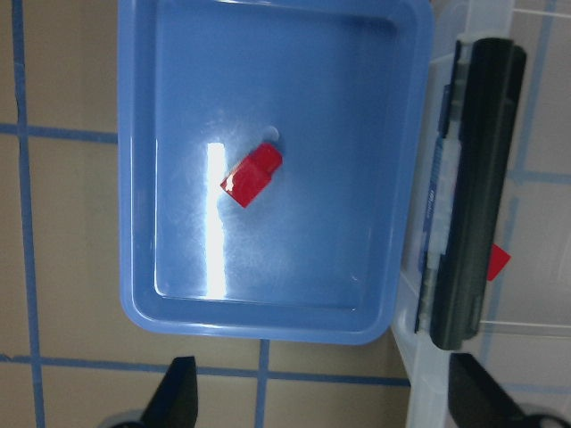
1. Before I do anything, I need to know how wide the red block at pixel [248, 178] is.
0.029 m.
2. The red block at pixel [248, 178] — real length?
0.054 m.
